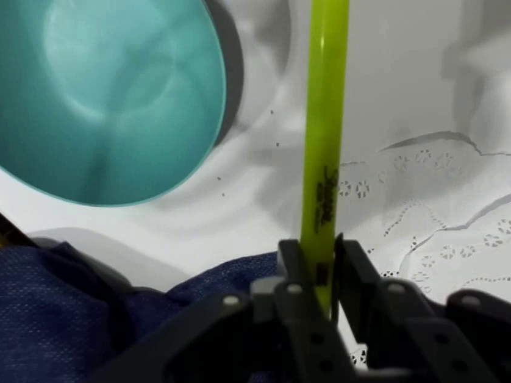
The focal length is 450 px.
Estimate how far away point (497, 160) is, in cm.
35.0
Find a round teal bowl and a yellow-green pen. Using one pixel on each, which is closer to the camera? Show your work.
Round teal bowl: pixel (79, 81), depth ≈ 31.6 cm
Yellow-green pen: pixel (318, 203), depth ≈ 14.7 cm
Comparison: 14.7 < 31.6
Closer to the camera: yellow-green pen
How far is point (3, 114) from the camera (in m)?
0.285
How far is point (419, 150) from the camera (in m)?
0.347
